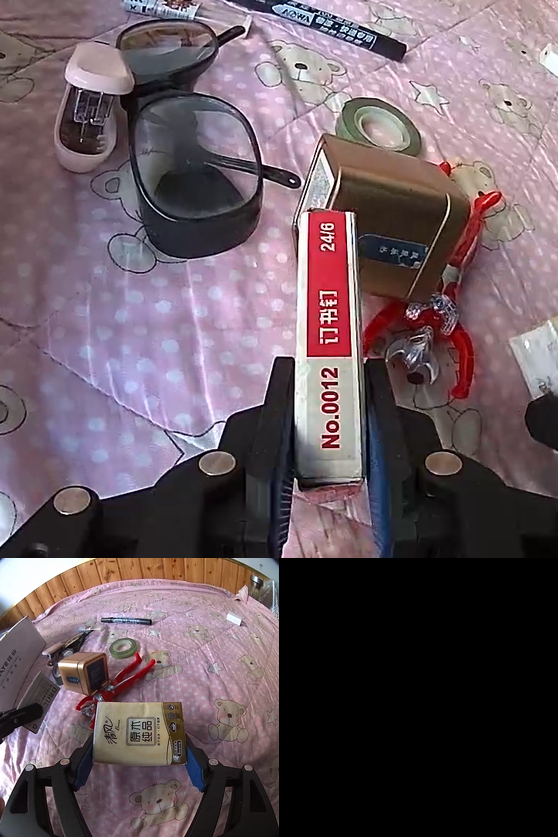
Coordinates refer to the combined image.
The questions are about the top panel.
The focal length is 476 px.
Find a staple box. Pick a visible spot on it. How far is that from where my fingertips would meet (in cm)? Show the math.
Where the fingertips would meet: pixel (326, 373), depth ≈ 13.1 cm
Staple box: pixel (328, 337), depth ≈ 10.3 cm
Ahead = object depth − fingertip depth = 10.3 − 13.1 = -2.8 cm
Right of the fingertips ≈ 0.1 cm
Down from the fingertips ≈ -1.6 cm
Total distance = √(ahead² + right² + down²) = √((-2.8)² + 0.1² + (-1.6)²) = 3.2 cm
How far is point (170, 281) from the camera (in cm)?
16.6
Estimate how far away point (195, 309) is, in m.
0.164
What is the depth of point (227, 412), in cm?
14.9
